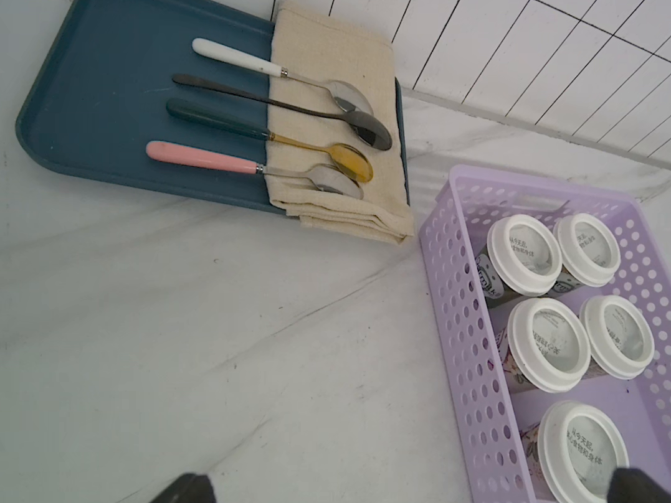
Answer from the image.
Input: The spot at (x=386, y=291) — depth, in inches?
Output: 14.9
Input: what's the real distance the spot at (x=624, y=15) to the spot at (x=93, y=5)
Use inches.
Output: 22.2
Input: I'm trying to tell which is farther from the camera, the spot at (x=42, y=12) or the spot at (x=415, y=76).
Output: spot at (x=415, y=76)
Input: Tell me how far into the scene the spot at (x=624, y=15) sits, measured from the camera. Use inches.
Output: 17.8
